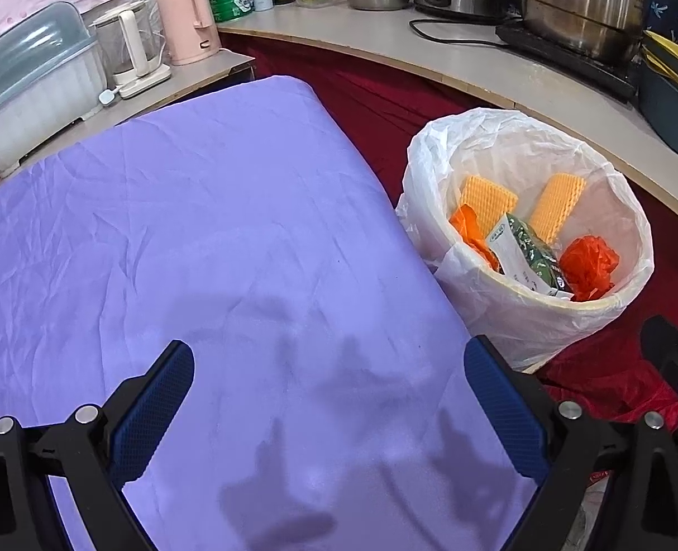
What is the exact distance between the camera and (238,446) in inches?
7.69

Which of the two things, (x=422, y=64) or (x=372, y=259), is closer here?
(x=372, y=259)

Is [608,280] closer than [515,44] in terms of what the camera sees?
Yes

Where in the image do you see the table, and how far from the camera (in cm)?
[186, 241], 29.8 cm

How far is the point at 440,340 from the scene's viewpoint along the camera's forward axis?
0.776 feet

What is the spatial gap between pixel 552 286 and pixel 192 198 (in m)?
0.355

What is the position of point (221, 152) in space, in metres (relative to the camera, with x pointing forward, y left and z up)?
(0.380, 0.142, 0.147)

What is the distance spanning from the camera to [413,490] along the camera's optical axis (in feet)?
0.581

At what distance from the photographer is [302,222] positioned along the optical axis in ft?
1.003

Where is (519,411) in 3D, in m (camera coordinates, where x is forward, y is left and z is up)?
(0.075, -0.046, -0.036)

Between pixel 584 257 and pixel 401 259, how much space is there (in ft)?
0.540

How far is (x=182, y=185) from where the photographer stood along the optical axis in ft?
1.142

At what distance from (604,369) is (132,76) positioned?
1.232 metres

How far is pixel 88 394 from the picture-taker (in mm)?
207

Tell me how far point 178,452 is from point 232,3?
104.5cm

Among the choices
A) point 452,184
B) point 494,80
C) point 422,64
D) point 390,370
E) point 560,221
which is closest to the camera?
point 390,370

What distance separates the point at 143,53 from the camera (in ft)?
1.838

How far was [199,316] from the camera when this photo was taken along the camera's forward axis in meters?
0.251
